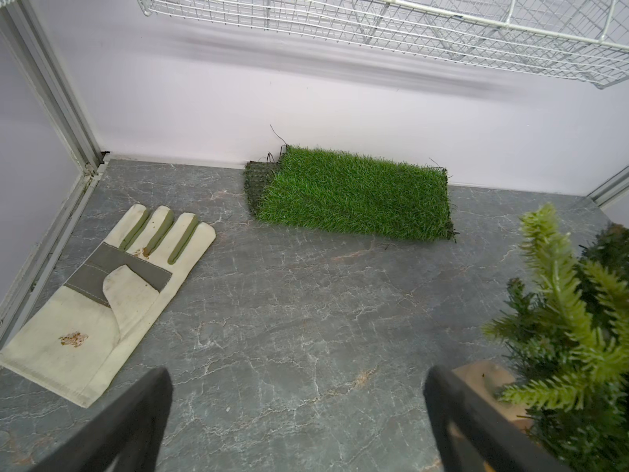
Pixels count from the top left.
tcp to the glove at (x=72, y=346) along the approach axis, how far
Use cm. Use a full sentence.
In the gripper's forward direction, the gap from the tips to the glove at (x=72, y=346) measures 15.9 cm.

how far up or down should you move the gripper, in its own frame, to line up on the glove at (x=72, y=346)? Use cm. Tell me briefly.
Shift 16.4 cm down.

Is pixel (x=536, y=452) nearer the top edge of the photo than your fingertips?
No.

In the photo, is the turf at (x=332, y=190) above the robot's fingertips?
Yes.

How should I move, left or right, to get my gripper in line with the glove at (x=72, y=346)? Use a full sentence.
To reach the glove at (x=72, y=346), the hand has to go left.

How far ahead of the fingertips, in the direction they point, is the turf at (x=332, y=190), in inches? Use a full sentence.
Looking down the gripper's axis, the fingertips are behind the turf at (x=332, y=190) by 15.2 in.

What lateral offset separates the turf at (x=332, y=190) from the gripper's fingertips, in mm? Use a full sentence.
Lining my fingers up with the turf at (x=332, y=190) takes a sideways move of 71 mm right.

